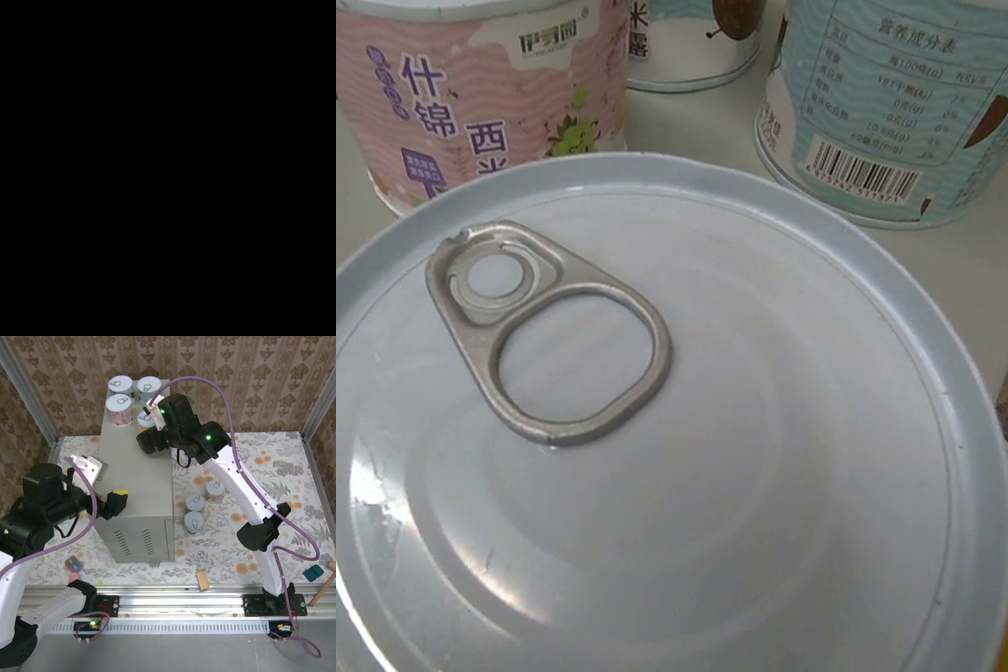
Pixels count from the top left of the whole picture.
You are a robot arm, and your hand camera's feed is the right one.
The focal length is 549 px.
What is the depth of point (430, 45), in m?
0.10
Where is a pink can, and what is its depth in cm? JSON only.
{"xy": [477, 84], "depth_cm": 10.7}
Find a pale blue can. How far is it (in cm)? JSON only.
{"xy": [909, 113], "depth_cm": 12.8}
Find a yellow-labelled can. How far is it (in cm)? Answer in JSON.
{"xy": [616, 464], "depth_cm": 9.2}
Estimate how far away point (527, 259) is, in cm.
11.4
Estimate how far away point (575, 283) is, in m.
0.11
